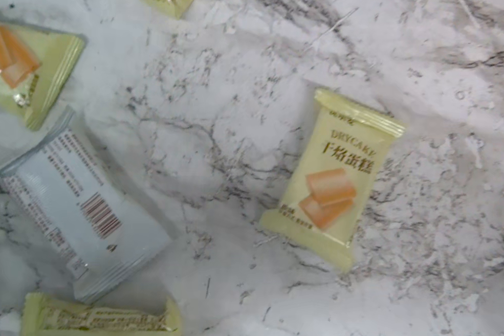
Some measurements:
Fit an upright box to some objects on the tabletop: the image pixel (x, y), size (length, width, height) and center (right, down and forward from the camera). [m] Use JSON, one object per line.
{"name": "yellow snack packet", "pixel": [320, 208], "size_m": [0.081, 0.051, 0.016], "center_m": [0.044, 0.005, 0.191]}

